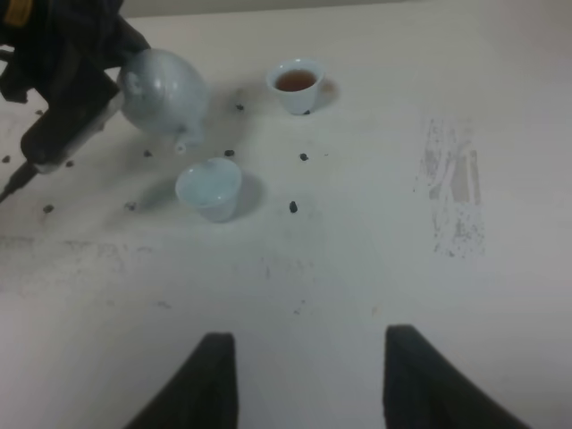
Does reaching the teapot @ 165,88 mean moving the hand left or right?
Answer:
Left.
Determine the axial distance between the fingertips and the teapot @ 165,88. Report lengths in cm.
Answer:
About 31.4 cm.
